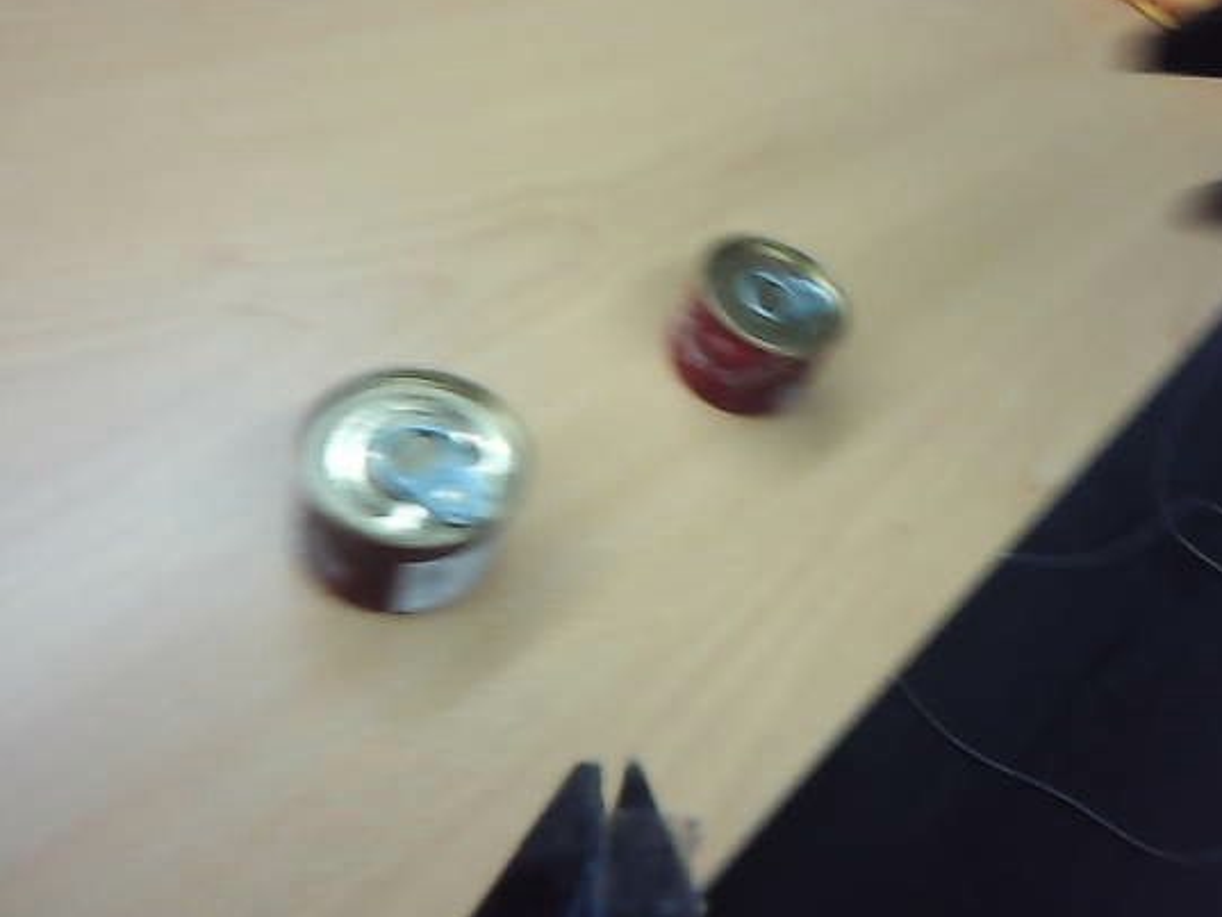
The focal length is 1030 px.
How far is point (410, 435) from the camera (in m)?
0.265
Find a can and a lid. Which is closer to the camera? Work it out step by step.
Can: at (413, 456), depth ≈ 26.1 cm
Lid: at (768, 287), depth ≈ 35.4 cm
Comparison: 26.1 < 35.4
Answer: can
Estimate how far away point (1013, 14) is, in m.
0.688
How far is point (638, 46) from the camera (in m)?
0.499
